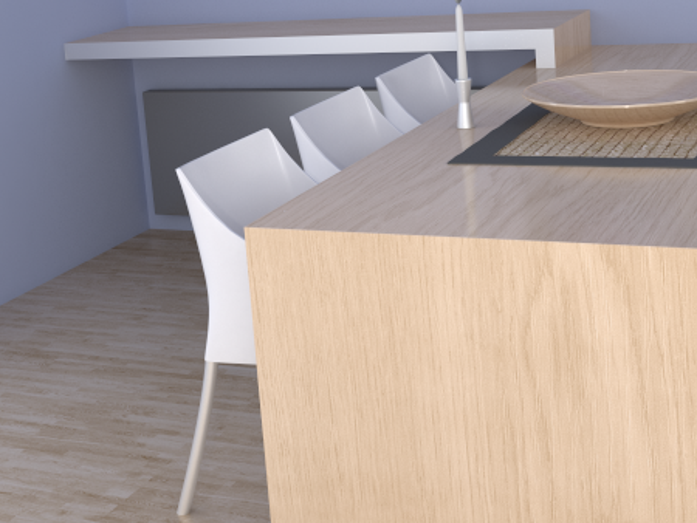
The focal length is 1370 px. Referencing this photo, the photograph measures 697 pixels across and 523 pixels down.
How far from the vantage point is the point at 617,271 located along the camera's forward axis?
2.43 metres

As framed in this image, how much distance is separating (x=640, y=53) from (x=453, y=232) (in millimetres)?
2119

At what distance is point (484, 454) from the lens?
8.64 feet

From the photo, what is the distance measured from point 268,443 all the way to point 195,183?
0.62 metres

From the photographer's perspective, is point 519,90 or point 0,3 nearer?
point 519,90

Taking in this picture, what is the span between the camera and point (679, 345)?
2428 millimetres

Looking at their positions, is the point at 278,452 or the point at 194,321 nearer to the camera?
the point at 278,452

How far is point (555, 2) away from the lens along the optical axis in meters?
4.70

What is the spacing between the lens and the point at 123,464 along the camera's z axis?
11.2ft

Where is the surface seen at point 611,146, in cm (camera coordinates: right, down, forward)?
(58, -26, 316)

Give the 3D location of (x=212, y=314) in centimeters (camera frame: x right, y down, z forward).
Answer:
(-29, 12, 298)

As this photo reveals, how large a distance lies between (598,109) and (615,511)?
3.34ft

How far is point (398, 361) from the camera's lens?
2.65 m

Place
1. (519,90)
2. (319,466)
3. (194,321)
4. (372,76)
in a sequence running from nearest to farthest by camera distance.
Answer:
(319,466) → (519,90) → (194,321) → (372,76)

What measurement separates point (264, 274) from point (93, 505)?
2.75 ft

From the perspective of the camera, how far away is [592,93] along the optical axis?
3572 mm

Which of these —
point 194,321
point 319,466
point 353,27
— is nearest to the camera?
point 319,466

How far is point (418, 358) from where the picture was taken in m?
2.63

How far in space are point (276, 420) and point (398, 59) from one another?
2.44 m

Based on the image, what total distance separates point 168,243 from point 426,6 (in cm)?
138

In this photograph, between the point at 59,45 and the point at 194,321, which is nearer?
the point at 194,321

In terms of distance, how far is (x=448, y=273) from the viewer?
255cm

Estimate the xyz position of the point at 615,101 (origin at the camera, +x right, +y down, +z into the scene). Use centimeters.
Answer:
(67, -41, 354)
